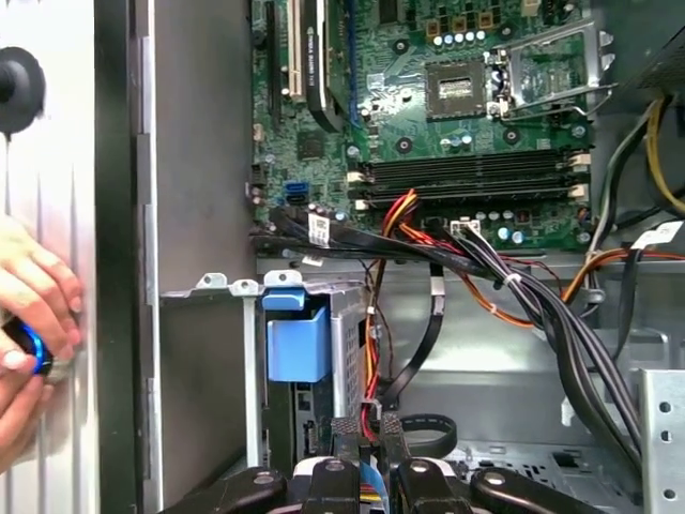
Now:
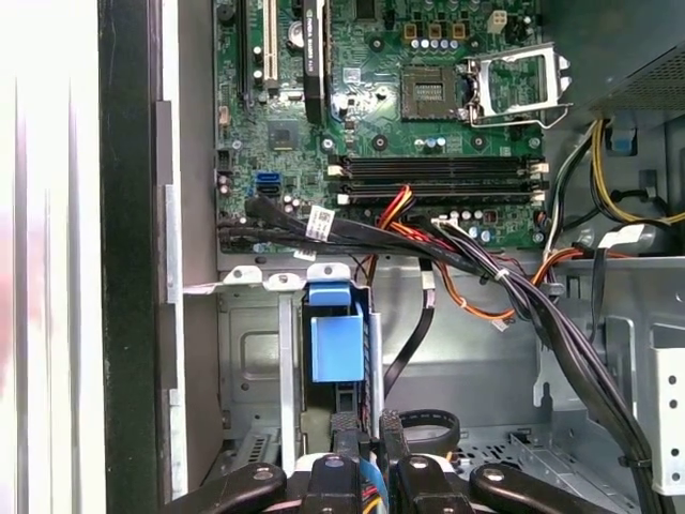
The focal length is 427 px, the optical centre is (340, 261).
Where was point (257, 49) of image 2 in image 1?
[284, 68]
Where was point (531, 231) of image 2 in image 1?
[575, 231]
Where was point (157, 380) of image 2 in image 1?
[137, 369]
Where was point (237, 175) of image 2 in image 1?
[270, 186]
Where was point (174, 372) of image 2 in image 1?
[152, 363]
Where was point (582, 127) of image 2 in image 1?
[641, 109]
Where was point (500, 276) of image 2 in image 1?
[508, 281]
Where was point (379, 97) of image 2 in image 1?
[403, 100]
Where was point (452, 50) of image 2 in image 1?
[480, 42]
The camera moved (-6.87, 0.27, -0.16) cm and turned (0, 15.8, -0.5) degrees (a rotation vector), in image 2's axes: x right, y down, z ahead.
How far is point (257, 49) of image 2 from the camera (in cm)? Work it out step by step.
Same point in image 1: (284, 68)
Lens distortion: small
With the camera's turn undone = (284, 68) rotated by (0, -15.8, 0.5) degrees = (158, 52)
Disparity in x = 158 - 257 = -99 px
Pixels from centre = 158 - 340 = -182 px
Depth = (focal length · move right - pixels from centre · move ahead) / disparity = (427 · (-6.87) - (-182) · (-0.16)) / (-99) = (-2933.49 - 29.12) / (-99) = -2962.61 / (-99) = 29.9 cm
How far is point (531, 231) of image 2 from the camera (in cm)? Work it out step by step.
Same point in image 1: (575, 231)
Lens distortion: small
With the camera's turn undone = (575, 231) rotated by (0, -15.8, 0.5) degrees = (439, 235)
Disparity in x = 439 - 531 = -92 px
Pixels from centre = 439 - 340 = 99 px
Depth = (focal length · move right - pixels from centre · move ahead) / disparity = (427 · (-6.87) - 99 · (-0.16)) / (-92) = (-2933.49 - (-15.84)) / (-92) = -2917.65 / (-92) = 31.7 cm
